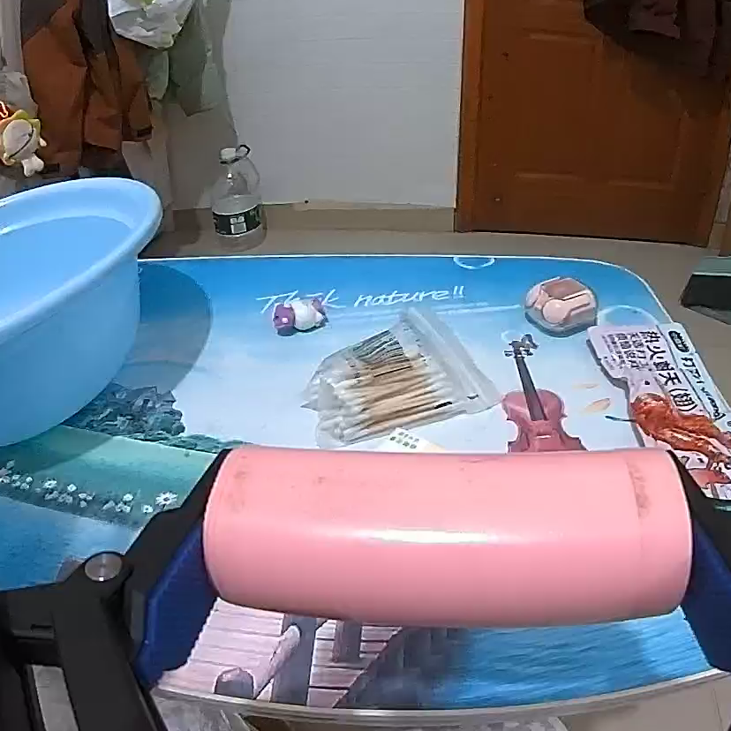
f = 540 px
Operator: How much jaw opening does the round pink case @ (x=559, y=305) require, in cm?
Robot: 5.0 cm
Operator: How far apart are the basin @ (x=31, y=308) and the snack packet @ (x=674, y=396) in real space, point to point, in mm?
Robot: 350 mm
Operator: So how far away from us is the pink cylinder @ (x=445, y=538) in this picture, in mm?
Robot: 86 mm
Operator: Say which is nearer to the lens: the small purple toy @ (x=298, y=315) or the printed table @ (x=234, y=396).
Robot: the printed table
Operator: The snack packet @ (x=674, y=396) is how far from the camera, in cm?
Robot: 30.5 cm
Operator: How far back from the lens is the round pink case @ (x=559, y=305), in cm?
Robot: 35.8 cm
